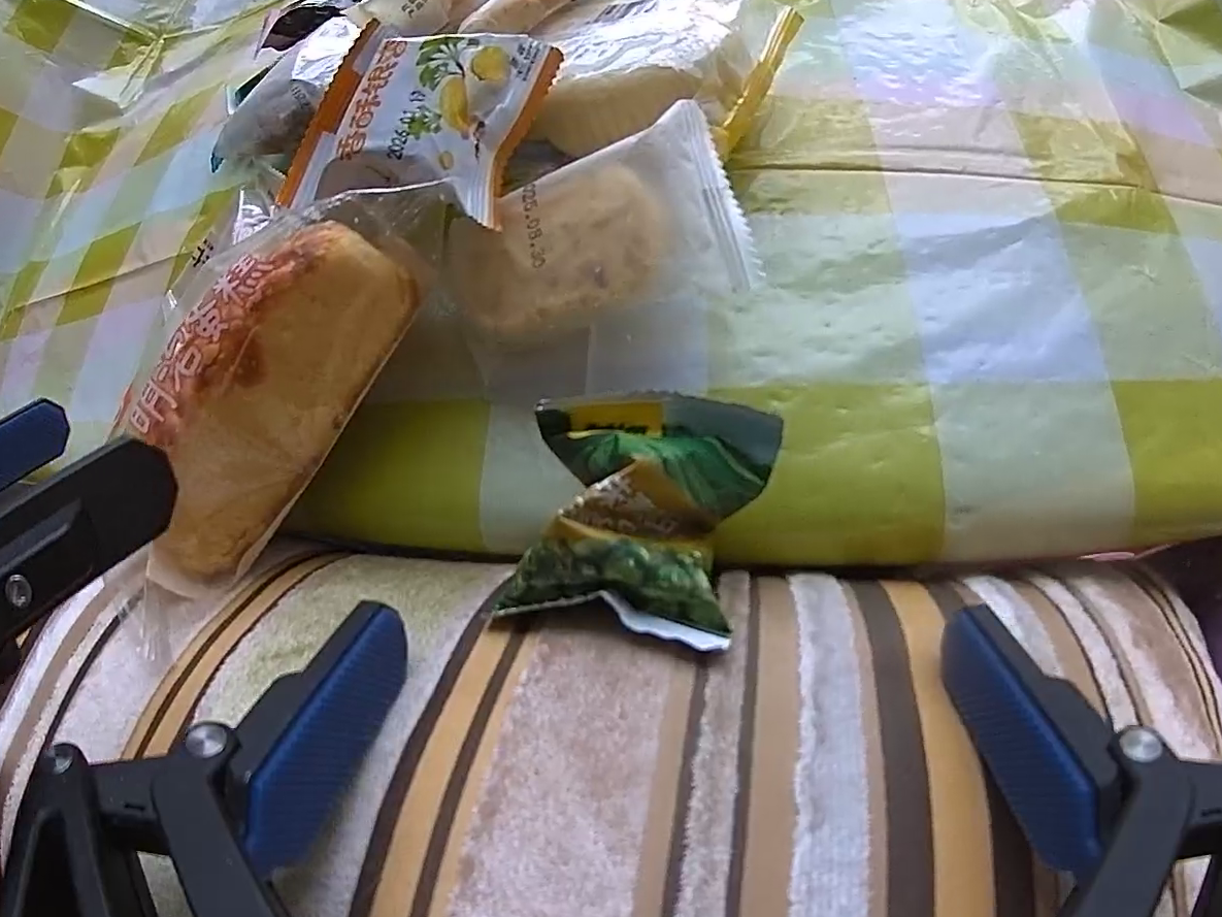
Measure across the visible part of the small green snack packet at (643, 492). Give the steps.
Actual size ≈ 4.6 cm
Edge pixels: (618, 618), (664, 394)
Size in the image = √((664 - 618)² + (618 - 394)²) = 229 px
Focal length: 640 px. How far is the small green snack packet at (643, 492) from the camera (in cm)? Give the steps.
Depth = focal length · actual size / size in the image = 640 · 4.6 / 229 = 12.9 cm
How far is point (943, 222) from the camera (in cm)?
17.1
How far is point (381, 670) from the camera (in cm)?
9.7
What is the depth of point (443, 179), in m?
0.131
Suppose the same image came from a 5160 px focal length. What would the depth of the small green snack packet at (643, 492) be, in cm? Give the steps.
Depth = focal length · actual size / size in the image = 5160 · 4.6 / 229 = 103.7 cm
